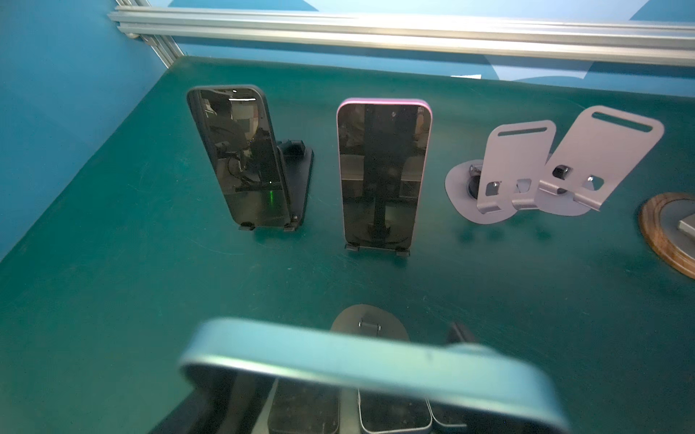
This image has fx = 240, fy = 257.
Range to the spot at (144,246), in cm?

31.1 centimeters

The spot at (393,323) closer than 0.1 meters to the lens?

no

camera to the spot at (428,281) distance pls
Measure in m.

0.259 meters

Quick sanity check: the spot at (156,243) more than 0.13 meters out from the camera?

yes

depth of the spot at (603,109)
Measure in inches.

8.4 inches

